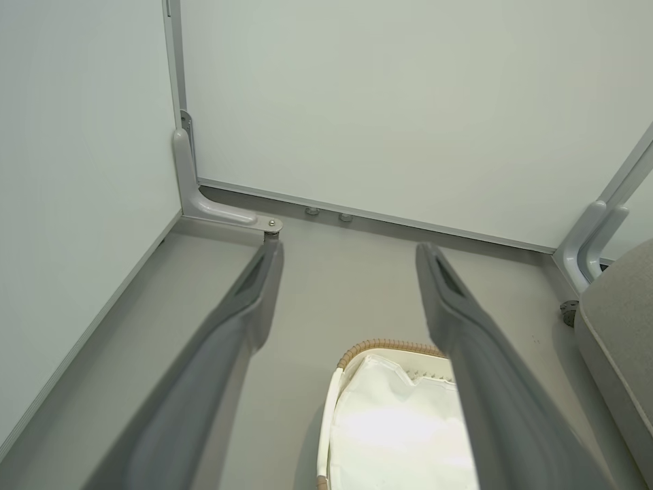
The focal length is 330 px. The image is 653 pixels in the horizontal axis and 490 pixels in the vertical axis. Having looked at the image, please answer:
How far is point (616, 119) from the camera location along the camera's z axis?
650 millimetres

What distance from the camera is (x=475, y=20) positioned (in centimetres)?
58.6

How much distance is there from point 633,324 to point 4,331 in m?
0.869

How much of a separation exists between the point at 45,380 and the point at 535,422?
1.771 feet

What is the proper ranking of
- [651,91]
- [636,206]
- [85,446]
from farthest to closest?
[636,206] → [651,91] → [85,446]

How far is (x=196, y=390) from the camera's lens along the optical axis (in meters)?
0.066

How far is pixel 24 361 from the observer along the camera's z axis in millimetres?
367

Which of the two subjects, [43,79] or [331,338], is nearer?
[43,79]

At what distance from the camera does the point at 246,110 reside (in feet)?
2.422

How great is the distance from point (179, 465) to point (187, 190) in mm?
731

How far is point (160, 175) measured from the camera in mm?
624

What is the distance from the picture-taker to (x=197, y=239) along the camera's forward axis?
0.806 m

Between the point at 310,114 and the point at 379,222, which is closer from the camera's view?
the point at 310,114

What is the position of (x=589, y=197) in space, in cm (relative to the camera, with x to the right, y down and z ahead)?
(63.9, -11.7, 75.9)

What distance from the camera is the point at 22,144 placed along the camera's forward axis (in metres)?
0.325

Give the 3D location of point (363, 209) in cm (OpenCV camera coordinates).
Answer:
(9.8, -9.4, 85.4)

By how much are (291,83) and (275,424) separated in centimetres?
64.5

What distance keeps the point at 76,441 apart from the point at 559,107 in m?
1.024

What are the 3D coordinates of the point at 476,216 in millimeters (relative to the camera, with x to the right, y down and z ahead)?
(387, -74, 830)

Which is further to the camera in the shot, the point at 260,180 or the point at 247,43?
the point at 260,180

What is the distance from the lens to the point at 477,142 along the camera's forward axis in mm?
717

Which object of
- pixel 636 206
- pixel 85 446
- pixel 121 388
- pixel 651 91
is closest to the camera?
pixel 85 446

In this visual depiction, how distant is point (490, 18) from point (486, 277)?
1.896 ft
